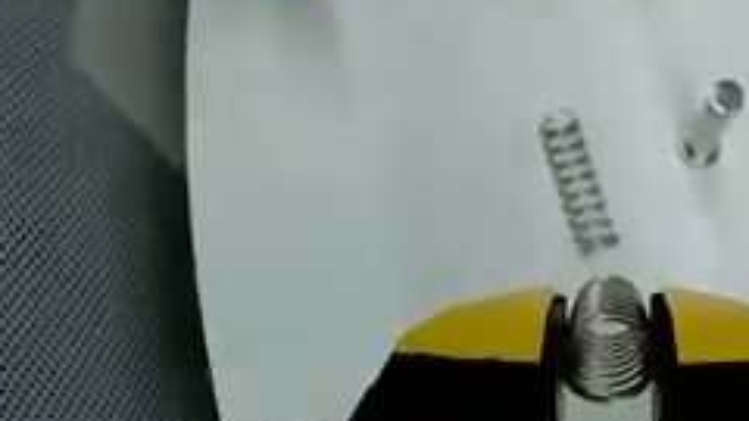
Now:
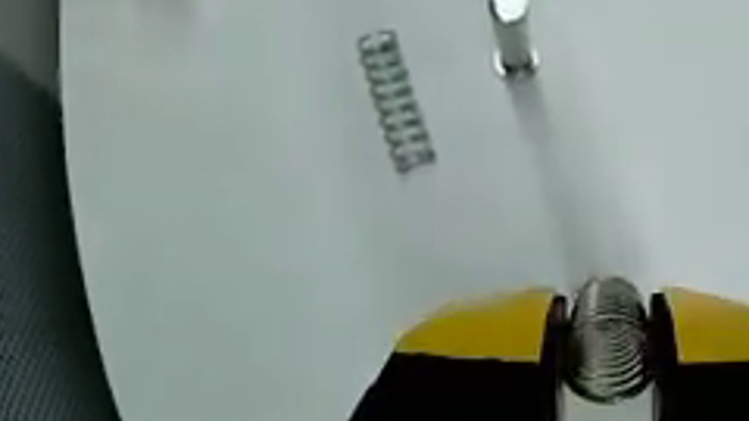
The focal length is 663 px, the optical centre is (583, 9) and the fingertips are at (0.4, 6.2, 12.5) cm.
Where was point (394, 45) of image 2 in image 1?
[576, 128]
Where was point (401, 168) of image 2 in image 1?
[584, 250]
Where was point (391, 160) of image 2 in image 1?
[575, 243]
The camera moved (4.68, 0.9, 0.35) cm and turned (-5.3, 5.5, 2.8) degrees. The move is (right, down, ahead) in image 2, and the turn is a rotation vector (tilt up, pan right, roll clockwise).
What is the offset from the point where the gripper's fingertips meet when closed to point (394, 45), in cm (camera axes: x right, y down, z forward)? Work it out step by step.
Same point in image 1: (576, 128)
Lens distortion: small
With the camera's turn undone = (576, 128) rotated by (5.3, -5.5, -2.8) degrees = (517, 68)
Shift in x = 517 − 394 = 123 px
Pixels from centre = 517 − 583 = -66 px
Depth = (focal length × move right − pixels from centre × move ahead) / shift = (663 × 4.68 − (-66) × 0.35) / 123 = (3102.84 − (-23.1)) / 123 = 3125.94 / 123 = 25.4 cm
Right of the camera ≈ -7.5 cm
Down from the camera ≈ 1.4 cm
From the fingertips = (right, down, depth) − fingertips = (-7.5, 1.4, 25.4) − (0.4, 6.2, 12.5) = (-7.9, -4.8, 12.9) cm
Between the fingers? no
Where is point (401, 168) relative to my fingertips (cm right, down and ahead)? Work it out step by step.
Same point in image 1: (584, 250)
Lens distortion: small
With the camera's turn undone = (584, 250) rotated by (5.3, -5.5, -2.8) degrees = (531, 185)
Shift in x = 531 − 401 = 130 px
Pixels from centre = 531 − 583 = -52 px
Depth = (focal length × move right − pixels from centre × move ahead) / shift = (663 × 4.68 − (-52) × 0.35) / 130 = (3102.84 − (-18.2)) / 130 = 3121.04 / 130 = 24.0 cm
Right of the camera ≈ -6.9 cm
Down from the camera ≈ 6.1 cm
From the fingertips = (right, down, depth) − fingertips = (-6.9, 6.1, 24.0) − (0.4, 6.2, 12.5) = (-7.3, -0.1, 11.5) cm
Between the fingers? no
